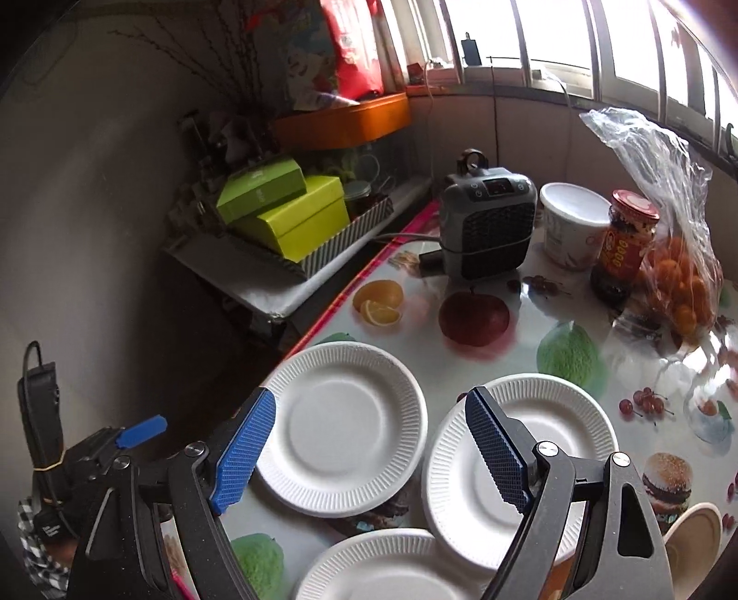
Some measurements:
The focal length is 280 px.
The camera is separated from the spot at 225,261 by 0.565 m.
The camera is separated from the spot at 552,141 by 0.381 m.
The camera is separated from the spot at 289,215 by 0.408 m.
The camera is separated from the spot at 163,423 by 0.211 m.
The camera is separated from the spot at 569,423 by 0.191 m.
